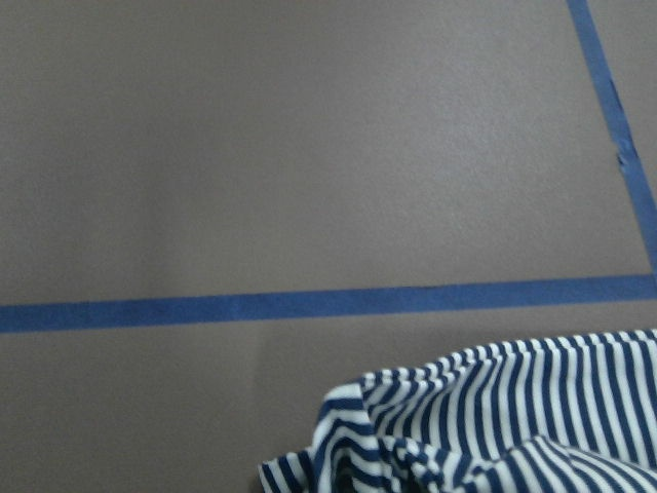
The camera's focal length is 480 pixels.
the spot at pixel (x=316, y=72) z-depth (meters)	0.211
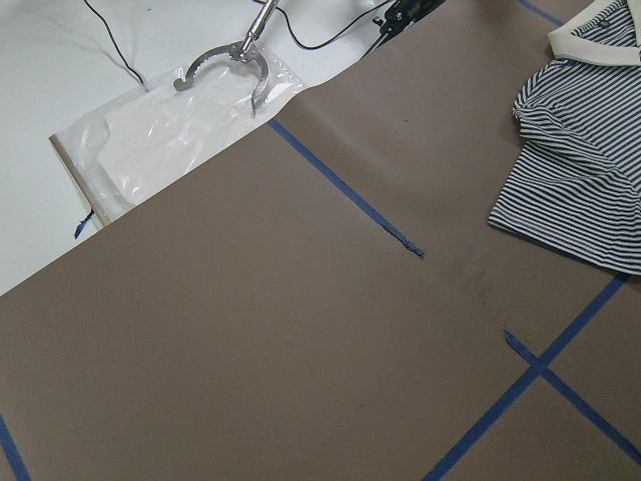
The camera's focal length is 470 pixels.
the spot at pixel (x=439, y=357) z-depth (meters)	0.429
